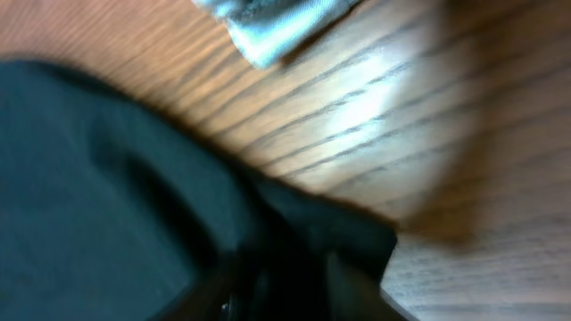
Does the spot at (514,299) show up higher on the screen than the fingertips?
no
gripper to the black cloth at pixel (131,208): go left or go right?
left
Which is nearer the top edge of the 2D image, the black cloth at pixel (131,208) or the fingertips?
the black cloth at pixel (131,208)
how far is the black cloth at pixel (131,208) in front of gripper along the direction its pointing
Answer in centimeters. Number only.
4.9
